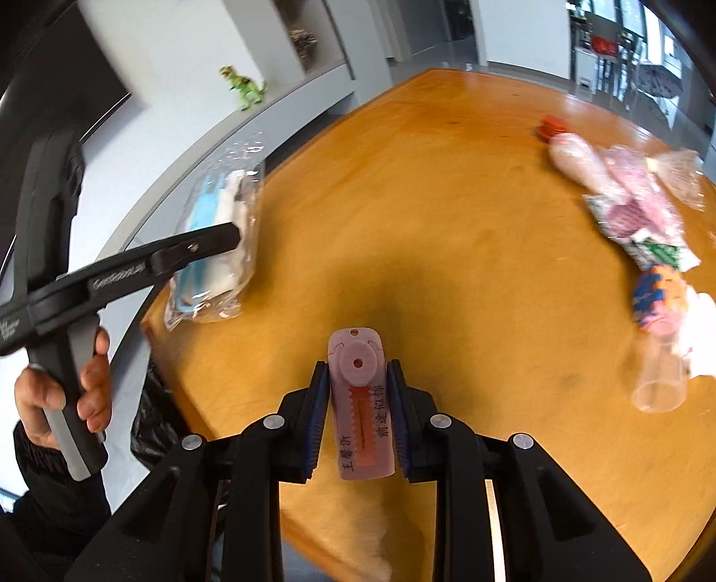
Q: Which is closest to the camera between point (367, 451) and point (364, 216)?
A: point (367, 451)
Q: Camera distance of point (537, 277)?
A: about 157mm
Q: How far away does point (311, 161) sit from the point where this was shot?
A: about 304mm
